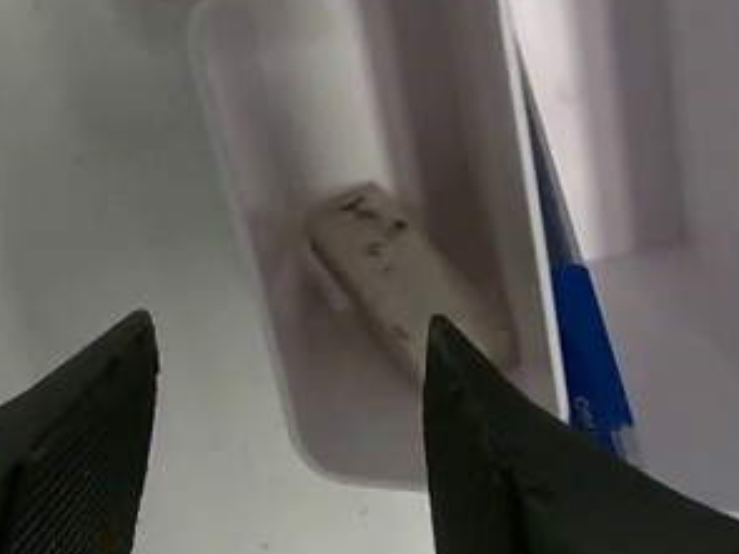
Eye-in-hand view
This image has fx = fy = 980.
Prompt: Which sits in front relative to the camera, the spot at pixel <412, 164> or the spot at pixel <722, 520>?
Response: The spot at pixel <722, 520>.

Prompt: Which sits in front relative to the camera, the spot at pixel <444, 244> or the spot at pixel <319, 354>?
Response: The spot at pixel <319, 354>.

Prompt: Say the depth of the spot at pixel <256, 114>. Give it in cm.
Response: Approximately 21.4 centimeters.

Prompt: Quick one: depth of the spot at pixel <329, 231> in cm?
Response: Approximately 22.6 centimeters.

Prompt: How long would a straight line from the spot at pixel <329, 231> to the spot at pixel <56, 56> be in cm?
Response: Approximately 7.6 centimeters.

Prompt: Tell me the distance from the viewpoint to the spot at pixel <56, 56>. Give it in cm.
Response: Approximately 22.6 centimeters.

